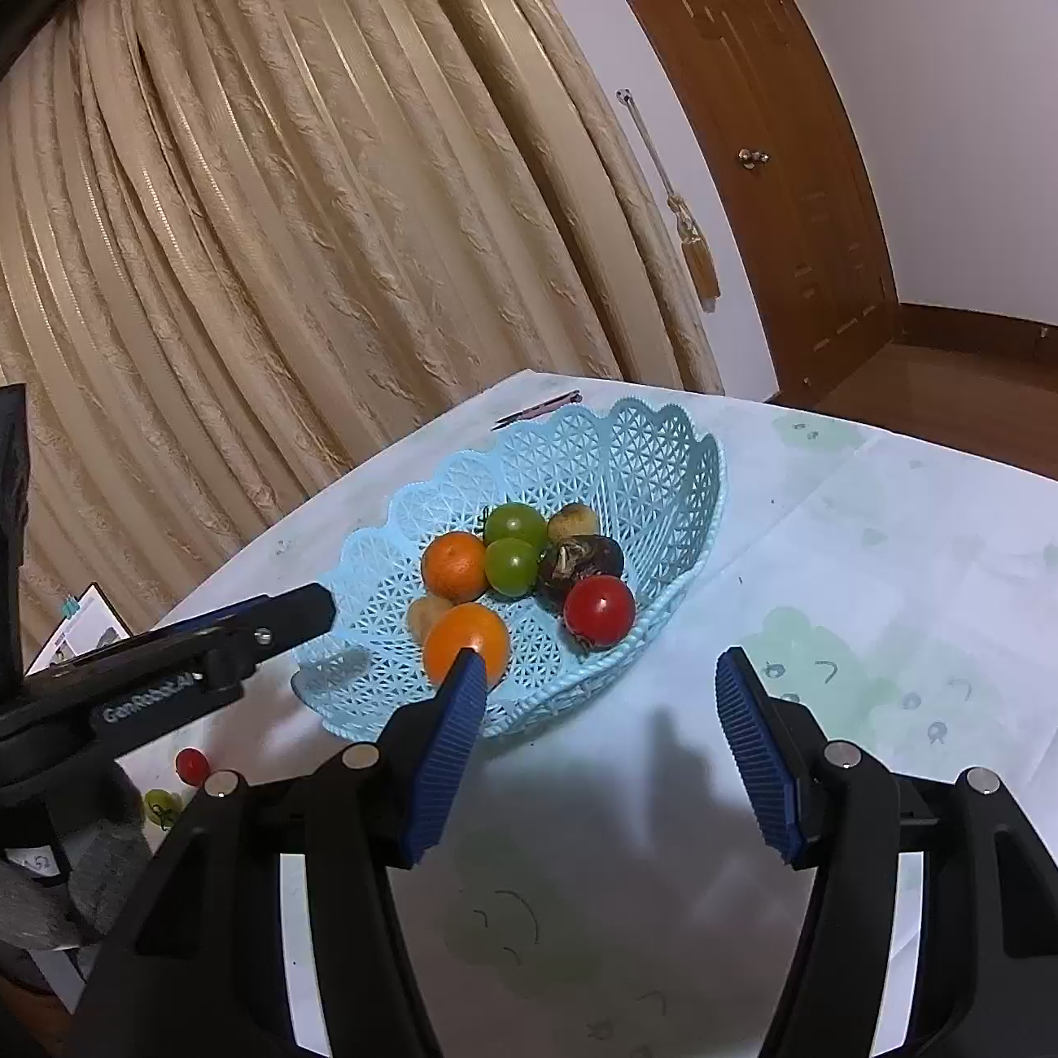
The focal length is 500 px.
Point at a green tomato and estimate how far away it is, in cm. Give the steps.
Location: (509, 560)
Edges: (511, 537), (511, 597)
Apparent span = 597 - 537 = 60 px
True span ≈ 2.9 cm
Distance from the camera = focal length · true span / apparent span = 500 · 2.9 / 60 = 24.2 cm
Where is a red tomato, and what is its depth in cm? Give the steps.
Location: (600, 604)
Edges: (572, 634), (627, 586)
Apparent span = √((627 - 572)² + (634 - 586)²) = 73 px
True span ≈ 2.9 cm
Distance from the camera = focal length · true span / apparent span = 500 · 2.9 / 73 = 19.9 cm
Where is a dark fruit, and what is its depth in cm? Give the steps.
Location: (572, 560)
Edges: (537, 588), (616, 542)
Apparent span = √((616 - 537)² + (588 - 542)²) = 91 px
True span ≈ 4.1 cm
Distance from the camera = focal length · true span / apparent span = 500 · 4.1 / 91 = 22.5 cm
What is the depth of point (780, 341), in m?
1.551
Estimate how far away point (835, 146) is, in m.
1.425
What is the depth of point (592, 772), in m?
0.162
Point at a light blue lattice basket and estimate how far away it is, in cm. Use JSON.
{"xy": [636, 461], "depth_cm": 26.1}
